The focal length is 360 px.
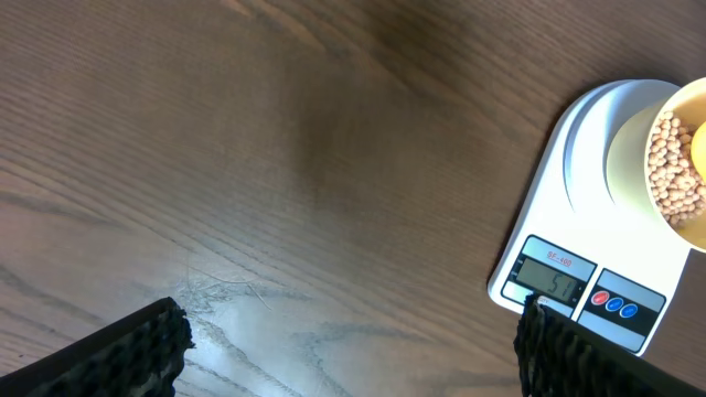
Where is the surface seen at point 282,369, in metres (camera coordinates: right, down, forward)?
(-0.055, 0.129, 0.270)

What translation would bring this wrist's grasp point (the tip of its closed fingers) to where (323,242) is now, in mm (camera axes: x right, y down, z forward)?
(-23, -1, 180)

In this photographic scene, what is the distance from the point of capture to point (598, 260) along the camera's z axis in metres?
0.287

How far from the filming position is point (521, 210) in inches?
11.33

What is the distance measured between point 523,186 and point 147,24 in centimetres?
31.9

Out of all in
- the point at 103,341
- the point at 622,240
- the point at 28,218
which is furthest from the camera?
the point at 622,240

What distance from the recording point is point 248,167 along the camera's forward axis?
10.54 inches

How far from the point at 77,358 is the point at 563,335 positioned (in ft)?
0.325

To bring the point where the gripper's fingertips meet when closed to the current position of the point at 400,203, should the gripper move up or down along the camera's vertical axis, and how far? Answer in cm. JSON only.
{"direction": "up", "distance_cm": 3.1}

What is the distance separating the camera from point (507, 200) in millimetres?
299

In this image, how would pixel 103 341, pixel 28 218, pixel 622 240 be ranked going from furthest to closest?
pixel 622 240 > pixel 28 218 > pixel 103 341

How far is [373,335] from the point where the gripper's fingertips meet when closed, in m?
0.200

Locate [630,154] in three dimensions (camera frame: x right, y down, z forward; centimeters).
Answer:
(18.8, -3.0, 24.2)

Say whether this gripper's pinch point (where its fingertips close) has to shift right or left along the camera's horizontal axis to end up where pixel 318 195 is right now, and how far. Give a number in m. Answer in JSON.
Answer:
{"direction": "left", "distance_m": 0.028}

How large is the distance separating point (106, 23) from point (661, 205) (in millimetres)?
428

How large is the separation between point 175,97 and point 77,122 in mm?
69

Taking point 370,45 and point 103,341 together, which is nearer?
point 103,341

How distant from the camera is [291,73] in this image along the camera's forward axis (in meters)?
0.273

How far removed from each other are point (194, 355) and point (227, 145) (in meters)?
0.157

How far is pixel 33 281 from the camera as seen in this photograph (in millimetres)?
245

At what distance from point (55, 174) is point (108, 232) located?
5.3cm

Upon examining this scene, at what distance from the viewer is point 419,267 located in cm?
28.7

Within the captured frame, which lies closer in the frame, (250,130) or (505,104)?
(250,130)

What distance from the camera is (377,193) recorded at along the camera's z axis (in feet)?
0.926

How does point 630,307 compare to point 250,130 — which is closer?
point 250,130

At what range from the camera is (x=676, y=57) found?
1.071 feet

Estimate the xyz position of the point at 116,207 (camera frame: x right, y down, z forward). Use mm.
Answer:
(-171, 6, 253)
